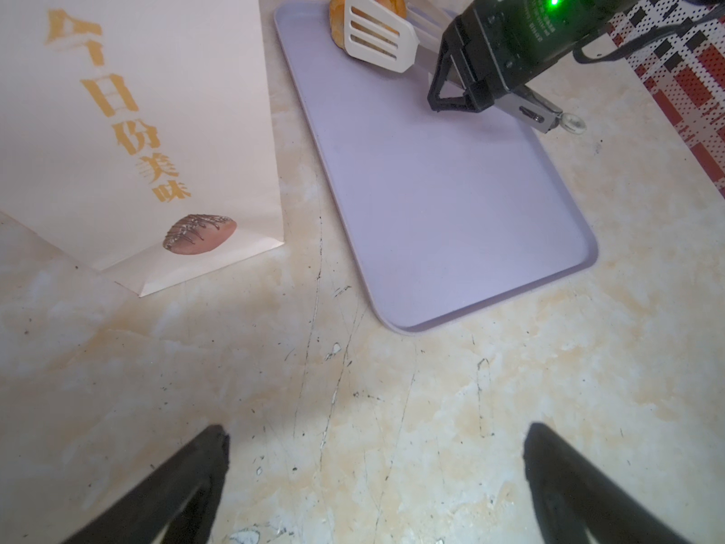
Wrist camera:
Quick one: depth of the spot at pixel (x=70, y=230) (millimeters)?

Estimated at 148 millimeters.

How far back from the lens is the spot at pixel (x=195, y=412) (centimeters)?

I'd say 20.8 centimeters.

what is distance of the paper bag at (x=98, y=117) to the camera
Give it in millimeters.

115 millimeters, roughly.

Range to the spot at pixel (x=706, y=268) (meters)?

That's 0.365 meters.

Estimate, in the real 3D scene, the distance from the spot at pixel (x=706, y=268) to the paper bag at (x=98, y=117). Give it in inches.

Close to 23.2 inches.

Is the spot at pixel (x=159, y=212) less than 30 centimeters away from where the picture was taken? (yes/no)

Yes.

